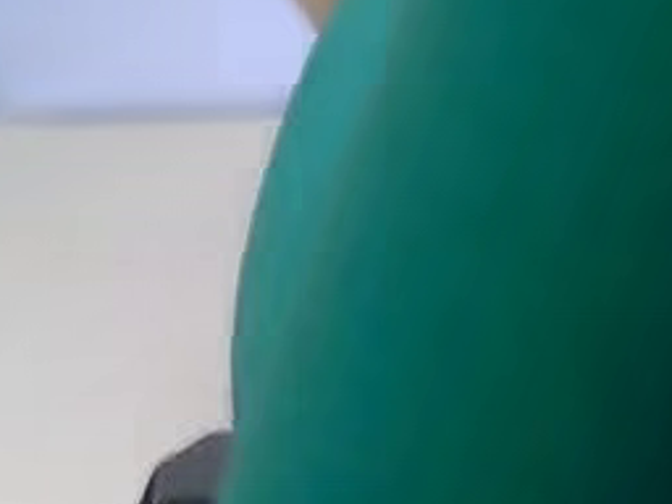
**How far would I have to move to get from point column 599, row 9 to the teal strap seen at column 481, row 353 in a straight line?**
15 mm

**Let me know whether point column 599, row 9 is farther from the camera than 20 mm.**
Yes

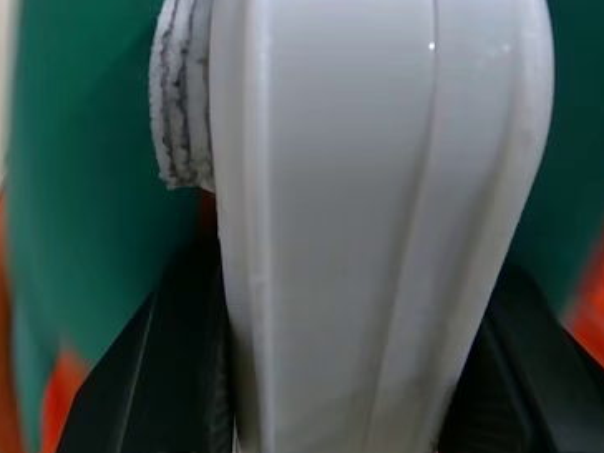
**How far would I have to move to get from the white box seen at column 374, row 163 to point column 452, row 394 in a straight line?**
30 mm

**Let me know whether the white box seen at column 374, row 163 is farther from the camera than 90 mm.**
No

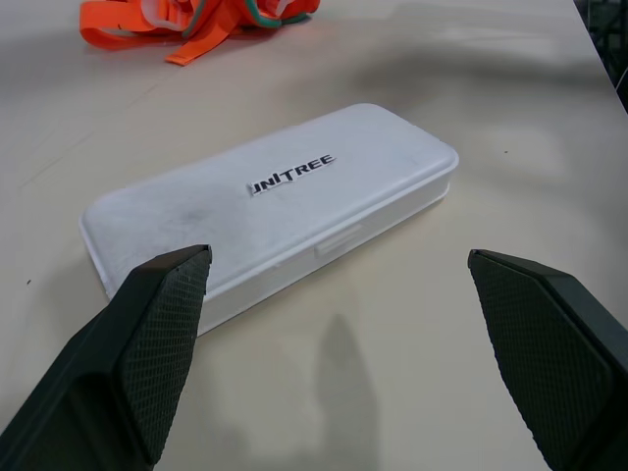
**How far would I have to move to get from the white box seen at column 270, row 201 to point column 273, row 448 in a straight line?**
100 mm

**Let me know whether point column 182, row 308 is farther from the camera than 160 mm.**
No

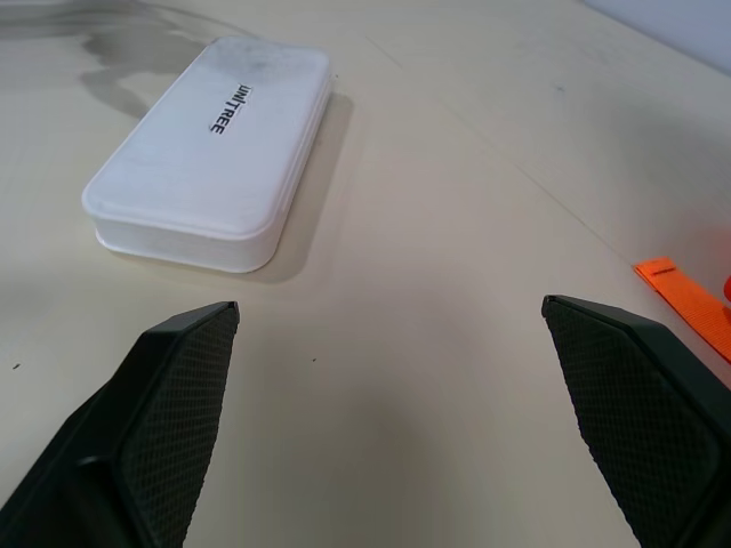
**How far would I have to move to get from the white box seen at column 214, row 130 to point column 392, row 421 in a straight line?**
150 mm

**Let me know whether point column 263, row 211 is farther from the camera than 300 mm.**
No

